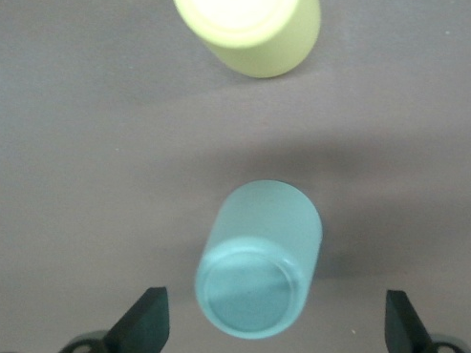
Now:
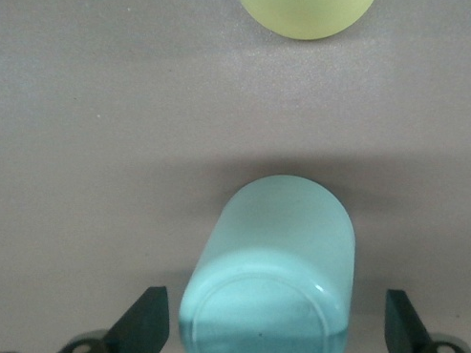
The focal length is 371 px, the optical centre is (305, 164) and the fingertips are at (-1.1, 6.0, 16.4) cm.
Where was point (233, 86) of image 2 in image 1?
[216, 117]
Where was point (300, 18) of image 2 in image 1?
[258, 69]
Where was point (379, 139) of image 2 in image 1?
[332, 145]
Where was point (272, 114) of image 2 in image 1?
[248, 135]
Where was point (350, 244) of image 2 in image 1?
[315, 230]
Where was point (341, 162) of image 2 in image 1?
[307, 159]
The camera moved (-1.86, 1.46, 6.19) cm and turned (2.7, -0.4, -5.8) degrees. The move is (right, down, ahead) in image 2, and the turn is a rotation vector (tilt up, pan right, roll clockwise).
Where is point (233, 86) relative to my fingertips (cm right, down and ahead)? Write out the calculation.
In image 1: (216, 117)
Lens distortion: small
With the camera's turn undone = (216, 117) rotated by (-2.7, 0.4, 5.8) degrees = (223, 126)
Parallax in y = 126 - 86 = 40 px
Pixels from centre = 126 - 164 = -38 px
Depth = (focal length × move down - pixels from centre × move ahead) / parallax = (371 × 1.46 - (-38) × 6.19) / 40 = (541.66 - (-235.22)) / 40 = 776.88 / 40 = 19.4 cm
Right of the camera = (x - centre x) × depth / focal length = (233 - 305) × 19.4 / 371 = -3.8 cm
Down from the camera = (y - centre y) × depth / focal length = (86 - 164) × 19.4 / 371 = -4.1 cm
Offset = (right, down, depth) - fingertips = (-3.8, -4.1, 19.4) - (-1.1, 6.0, 16.4) = (-2.7, -10.1, 3.0) cm
Would closing now pinch that exact spot? no
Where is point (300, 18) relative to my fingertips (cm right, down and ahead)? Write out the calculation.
In image 1: (258, 69)
Lens distortion: small
With the camera's turn undone = (258, 69) rotated by (-2.7, 0.4, 5.8) degrees = (270, 83)
Parallax in y = 83 - 18 = 65 px
Pixels from centre = 83 - 164 = -81 px
Depth = (focal length × move down - pixels from centre × move ahead) / parallax = (371 × 1.46 - (-81) × 6.19) / 65 = (541.66 - (-501.39)) / 65 = 1043.05 / 65 = 16.0 cm
Right of the camera = (x - centre x) × depth / focal length = (300 - 305) × 16.0 / 371 = -0.2 cm
Down from the camera = (y - centre y) × depth / focal length = (18 - 164) × 16.0 / 371 = -6.3 cm
Offset = (right, down, depth) - fingertips = (-0.2, -6.3, 16.0) - (-1.1, 6.0, 16.4) = (0.9, -12.3, -0.4) cm
Would closing now pinch that exact spot? no
